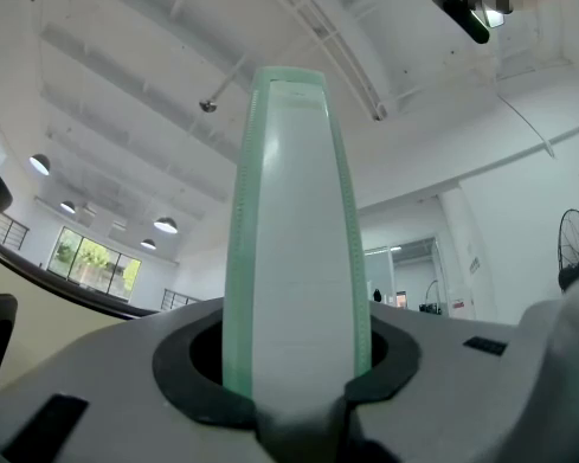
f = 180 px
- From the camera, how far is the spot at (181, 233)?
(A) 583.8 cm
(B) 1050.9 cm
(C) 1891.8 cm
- (A) 583.8 cm
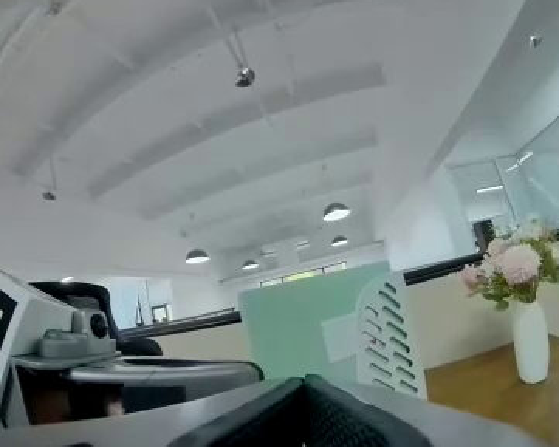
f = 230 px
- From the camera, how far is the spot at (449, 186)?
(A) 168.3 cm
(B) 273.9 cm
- (B) 273.9 cm
